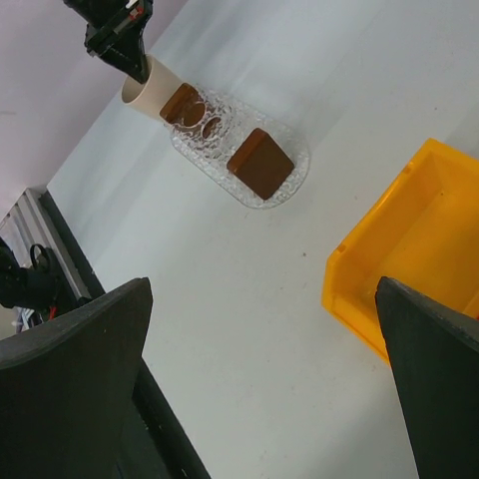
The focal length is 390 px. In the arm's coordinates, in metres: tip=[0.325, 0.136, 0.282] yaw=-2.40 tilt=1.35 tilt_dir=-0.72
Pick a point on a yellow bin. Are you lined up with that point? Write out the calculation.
Yellow bin: pixel (453, 229)
Spot straight below the gripper: (397, 366)
Gap right in the picture ≈ 0.072 m
Gap up in the picture ≈ 0.123 m
Picture right, in the arm's axes = (cos(yaw), sin(yaw)) = (cos(-2.40), sin(-2.40)) = (-0.737, -0.675)
Picture up, in the arm's axes = (-sin(yaw), cos(yaw)) = (0.675, -0.737)
Move = gap right · picture right + gap up · picture up = 0.072 · (-0.737, -0.675) + 0.123 · (0.675, -0.737) = (0.030, -0.139) m
New position = tip + move = (0.325, 0.136) + (0.030, -0.139) = (0.355, -0.003) m
Distance to move = √(0.030² + (-0.139)²) = 0.142 m
Lined up (within 0.02 m)? 0.142 ≥ 0.02, so no
